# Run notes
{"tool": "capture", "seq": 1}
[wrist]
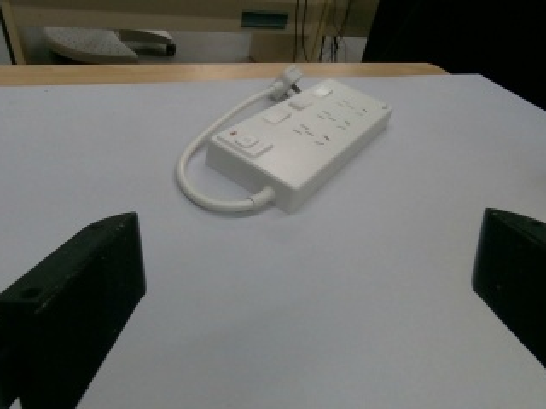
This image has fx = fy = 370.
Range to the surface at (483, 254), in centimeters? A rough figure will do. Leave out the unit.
9
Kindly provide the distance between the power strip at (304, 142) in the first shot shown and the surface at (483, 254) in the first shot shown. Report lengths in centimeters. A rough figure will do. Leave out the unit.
24
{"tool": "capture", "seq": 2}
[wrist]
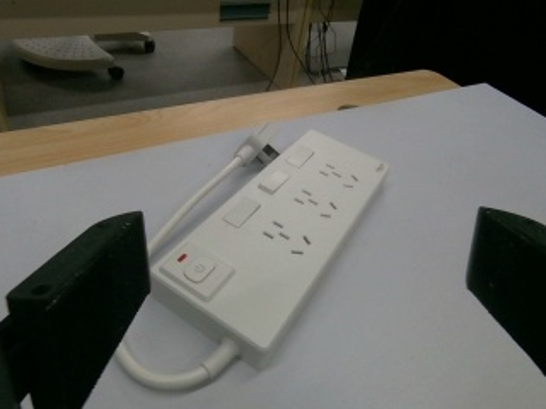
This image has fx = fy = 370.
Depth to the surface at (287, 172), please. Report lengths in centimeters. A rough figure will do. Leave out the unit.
31
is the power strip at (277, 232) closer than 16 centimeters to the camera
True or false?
false
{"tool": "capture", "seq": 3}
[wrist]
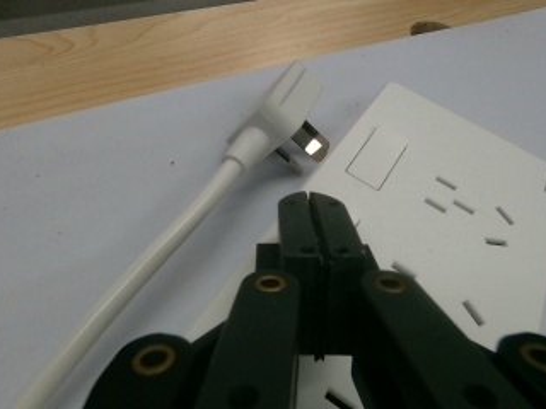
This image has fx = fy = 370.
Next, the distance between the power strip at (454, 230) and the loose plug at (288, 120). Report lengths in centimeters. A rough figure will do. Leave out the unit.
7
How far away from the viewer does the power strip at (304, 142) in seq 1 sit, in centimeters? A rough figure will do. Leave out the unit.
32
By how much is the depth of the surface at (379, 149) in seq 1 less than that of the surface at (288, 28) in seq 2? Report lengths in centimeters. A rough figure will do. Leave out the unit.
121
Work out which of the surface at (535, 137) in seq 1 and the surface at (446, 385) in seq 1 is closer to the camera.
surface at (446, 385) in seq 1
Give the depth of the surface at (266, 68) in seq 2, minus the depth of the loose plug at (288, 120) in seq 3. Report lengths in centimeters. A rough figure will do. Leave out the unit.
178
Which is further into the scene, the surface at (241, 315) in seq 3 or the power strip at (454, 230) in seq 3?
power strip at (454, 230) in seq 3
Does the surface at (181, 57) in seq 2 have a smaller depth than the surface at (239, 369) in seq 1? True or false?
false
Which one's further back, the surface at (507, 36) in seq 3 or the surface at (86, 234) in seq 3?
surface at (507, 36) in seq 3
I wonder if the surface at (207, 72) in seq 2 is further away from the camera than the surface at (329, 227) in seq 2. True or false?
true
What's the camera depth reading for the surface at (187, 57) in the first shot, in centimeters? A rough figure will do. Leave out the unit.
209
